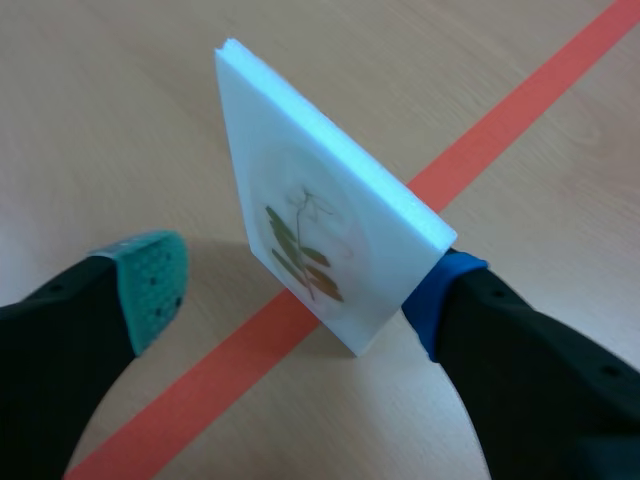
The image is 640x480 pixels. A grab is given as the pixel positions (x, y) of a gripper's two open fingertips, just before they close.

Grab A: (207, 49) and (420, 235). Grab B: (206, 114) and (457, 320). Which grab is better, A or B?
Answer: B

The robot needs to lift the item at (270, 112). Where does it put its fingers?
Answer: [[196, 122], [465, 307]]

